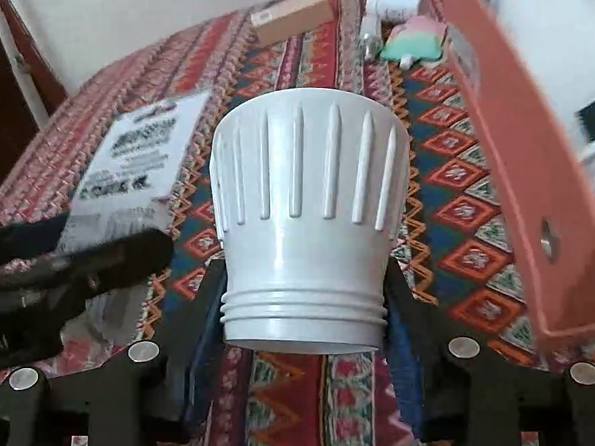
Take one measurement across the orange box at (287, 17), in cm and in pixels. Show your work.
Physical size ≈ 12.8 cm
Edges: (254, 30), (330, 1)
Size in pixels = sqrt((330 - 254)^2 + (30 - 1)^2) = 81 px
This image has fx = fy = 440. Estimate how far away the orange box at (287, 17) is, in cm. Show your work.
Distance from the camera = focal length * physical size / size in pixels = 440 * 12.8 / 81 = 69.5 cm
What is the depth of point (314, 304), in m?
0.08
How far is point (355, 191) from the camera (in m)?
0.09
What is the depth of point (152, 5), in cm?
94.8
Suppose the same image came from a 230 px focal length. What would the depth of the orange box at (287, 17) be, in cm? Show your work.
Distance from the camera = focal length * physical size / size in pixels = 230 * 12.8 / 81 = 36.3 cm
